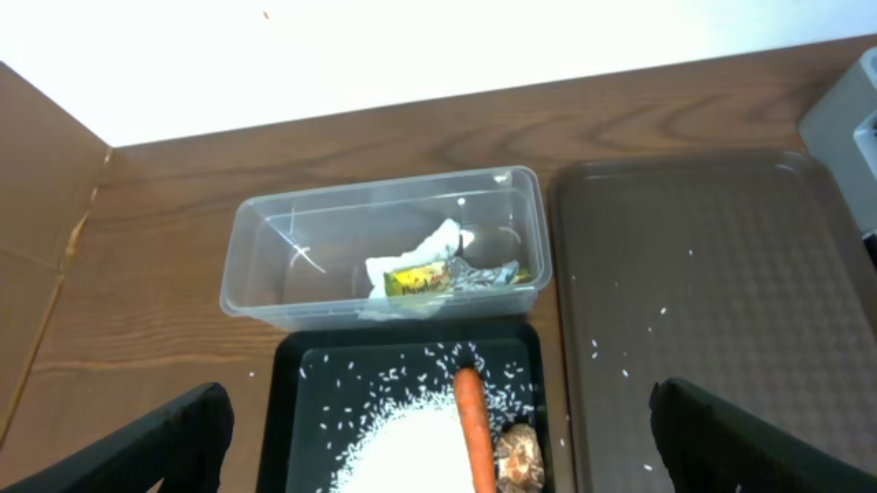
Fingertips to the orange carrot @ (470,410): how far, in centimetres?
34.3
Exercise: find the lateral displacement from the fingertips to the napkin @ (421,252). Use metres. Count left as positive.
+0.023
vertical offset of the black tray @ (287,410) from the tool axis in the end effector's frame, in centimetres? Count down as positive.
+28.1
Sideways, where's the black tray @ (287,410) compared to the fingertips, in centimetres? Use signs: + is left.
+16.0
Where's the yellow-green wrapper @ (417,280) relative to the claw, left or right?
left
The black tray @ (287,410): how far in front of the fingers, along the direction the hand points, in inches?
10.5
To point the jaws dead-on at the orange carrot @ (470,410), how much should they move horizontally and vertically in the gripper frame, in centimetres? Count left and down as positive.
-2.7, +24.8
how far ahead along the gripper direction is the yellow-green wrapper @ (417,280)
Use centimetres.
33.3
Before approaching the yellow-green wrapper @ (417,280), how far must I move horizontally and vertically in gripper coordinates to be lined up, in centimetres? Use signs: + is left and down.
+2.6, +16.5
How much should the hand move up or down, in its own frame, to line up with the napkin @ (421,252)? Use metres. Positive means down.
+0.155
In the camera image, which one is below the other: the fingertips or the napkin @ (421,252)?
the fingertips
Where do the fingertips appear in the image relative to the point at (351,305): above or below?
below
